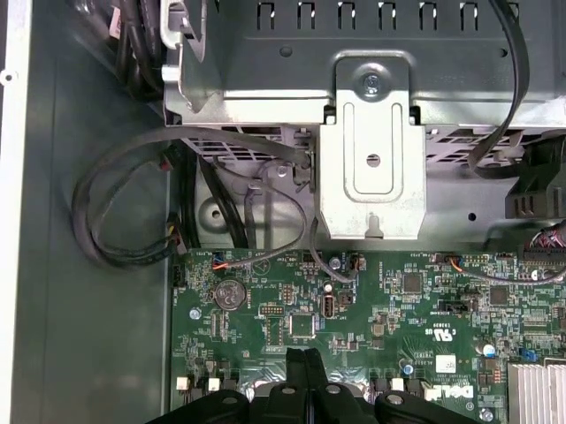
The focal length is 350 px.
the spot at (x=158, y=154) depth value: 0.196 m.
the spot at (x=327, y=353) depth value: 0.234 m.
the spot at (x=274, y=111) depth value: 0.163 m.
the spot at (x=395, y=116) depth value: 0.160 m.
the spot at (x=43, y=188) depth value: 0.117 m.
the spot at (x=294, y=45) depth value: 0.164 m.
